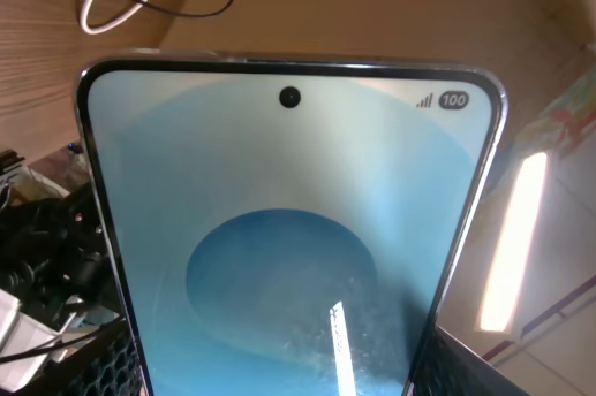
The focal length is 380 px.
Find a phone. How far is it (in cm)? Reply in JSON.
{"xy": [287, 172], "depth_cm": 6.8}
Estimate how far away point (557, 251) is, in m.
2.648
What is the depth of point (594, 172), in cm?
253.2
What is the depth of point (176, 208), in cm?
7.2
